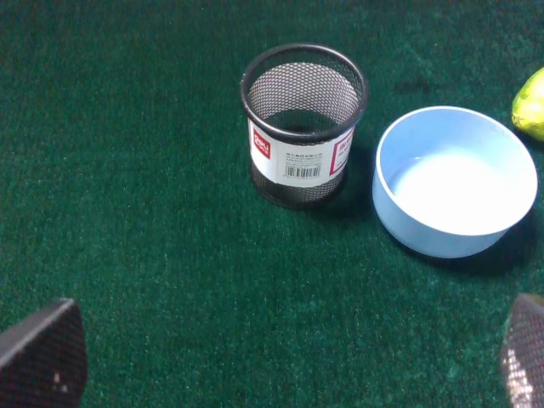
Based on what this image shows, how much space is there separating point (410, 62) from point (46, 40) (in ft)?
1.184

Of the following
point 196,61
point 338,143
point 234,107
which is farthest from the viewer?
point 196,61

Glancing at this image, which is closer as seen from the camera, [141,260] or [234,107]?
[141,260]

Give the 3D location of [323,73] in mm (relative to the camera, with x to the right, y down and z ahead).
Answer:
(35, -101, 392)

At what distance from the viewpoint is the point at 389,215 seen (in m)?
0.375

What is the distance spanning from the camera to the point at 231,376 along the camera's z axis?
0.347 metres

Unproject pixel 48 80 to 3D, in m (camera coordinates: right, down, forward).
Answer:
(-0.213, -0.119, 0.488)

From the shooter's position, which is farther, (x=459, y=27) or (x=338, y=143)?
(x=459, y=27)

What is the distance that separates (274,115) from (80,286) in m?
0.199

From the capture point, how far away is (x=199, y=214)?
1.353 feet

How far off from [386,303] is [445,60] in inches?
10.46

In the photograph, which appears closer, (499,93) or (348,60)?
(348,60)

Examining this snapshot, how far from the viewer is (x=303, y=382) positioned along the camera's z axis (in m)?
0.346

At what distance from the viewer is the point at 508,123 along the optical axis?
468 millimetres

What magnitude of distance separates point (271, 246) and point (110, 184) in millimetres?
144

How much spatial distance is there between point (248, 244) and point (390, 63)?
240 millimetres

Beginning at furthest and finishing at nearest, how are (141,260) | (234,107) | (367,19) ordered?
(367,19) > (234,107) > (141,260)

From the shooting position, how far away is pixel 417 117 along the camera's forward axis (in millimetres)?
400

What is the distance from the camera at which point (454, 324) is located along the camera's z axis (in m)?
0.369

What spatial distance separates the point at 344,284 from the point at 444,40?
29.1cm

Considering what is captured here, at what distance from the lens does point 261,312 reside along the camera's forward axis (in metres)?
0.371

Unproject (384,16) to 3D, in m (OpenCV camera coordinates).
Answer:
(0.113, -0.199, 0.543)

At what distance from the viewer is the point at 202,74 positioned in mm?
495
